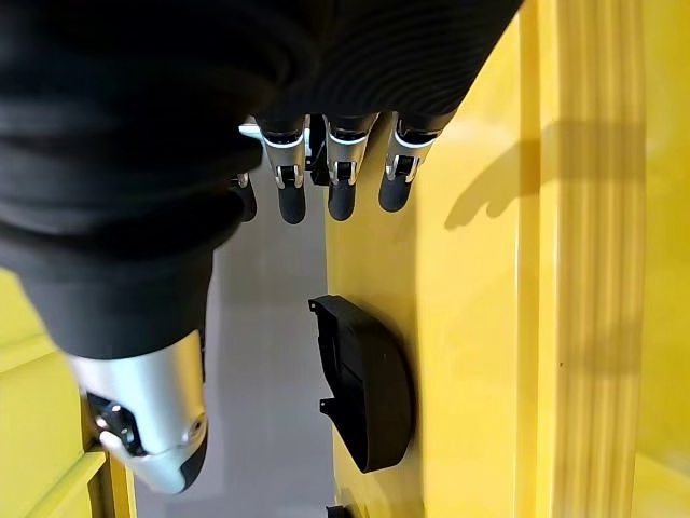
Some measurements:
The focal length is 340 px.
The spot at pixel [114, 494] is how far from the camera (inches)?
25.2
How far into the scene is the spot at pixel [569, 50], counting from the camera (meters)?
0.140
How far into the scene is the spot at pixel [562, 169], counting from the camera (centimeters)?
14.4
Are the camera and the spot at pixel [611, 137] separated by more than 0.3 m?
No.
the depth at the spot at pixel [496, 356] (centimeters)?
18.0
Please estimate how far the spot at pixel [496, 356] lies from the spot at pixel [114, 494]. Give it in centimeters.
76.9
